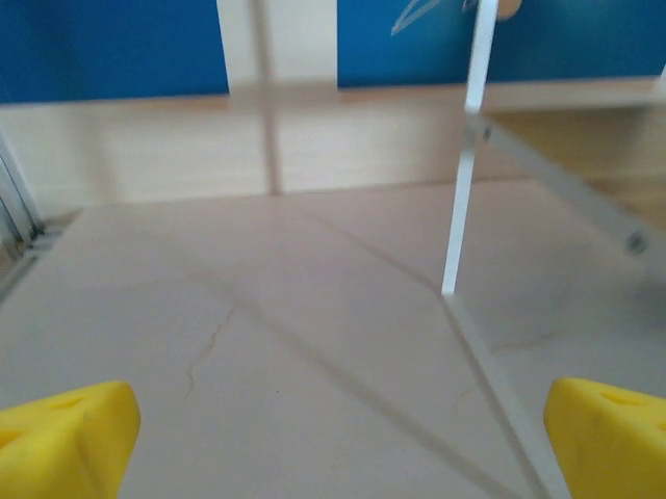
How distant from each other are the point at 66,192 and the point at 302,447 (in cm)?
44.5

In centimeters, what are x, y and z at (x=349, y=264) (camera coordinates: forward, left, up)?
(40.6, -1.5, -1.5)

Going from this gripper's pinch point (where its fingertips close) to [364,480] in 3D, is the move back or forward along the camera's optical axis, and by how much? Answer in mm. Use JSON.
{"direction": "forward", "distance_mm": 137}

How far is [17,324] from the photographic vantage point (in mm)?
341

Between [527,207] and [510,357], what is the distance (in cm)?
25.6

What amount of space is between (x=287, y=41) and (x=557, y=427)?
1.484ft

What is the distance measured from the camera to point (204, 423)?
26.2cm

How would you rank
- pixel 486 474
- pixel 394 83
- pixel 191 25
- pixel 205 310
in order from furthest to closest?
pixel 394 83 > pixel 191 25 > pixel 205 310 > pixel 486 474

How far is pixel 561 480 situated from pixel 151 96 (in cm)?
50.2

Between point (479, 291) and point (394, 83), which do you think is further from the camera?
point (394, 83)

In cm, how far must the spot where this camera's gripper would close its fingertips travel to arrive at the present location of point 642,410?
5.8

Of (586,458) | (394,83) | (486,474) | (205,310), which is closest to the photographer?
(586,458)

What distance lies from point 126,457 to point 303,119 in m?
0.45

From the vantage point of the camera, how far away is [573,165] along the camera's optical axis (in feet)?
0.63

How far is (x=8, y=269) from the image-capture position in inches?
17.78

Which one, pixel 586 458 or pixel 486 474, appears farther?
pixel 486 474

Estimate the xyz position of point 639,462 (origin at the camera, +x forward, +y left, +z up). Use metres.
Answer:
(0.066, -0.050, -0.035)

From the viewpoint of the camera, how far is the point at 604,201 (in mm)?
163

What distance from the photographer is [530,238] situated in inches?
17.31

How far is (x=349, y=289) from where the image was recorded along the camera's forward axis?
37.3 cm

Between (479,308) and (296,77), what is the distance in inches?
12.54

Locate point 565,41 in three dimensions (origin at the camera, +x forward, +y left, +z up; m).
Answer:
(0.478, -0.274, 0.246)

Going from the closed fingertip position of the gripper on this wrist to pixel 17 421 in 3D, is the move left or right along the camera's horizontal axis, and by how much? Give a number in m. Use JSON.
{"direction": "left", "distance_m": 0.058}

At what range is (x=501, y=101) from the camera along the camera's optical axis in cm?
51.6

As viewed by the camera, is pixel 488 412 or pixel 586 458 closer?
pixel 586 458

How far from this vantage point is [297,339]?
0.32 metres

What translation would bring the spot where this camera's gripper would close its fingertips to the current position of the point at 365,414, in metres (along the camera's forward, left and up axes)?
(0.173, -0.019, -0.073)
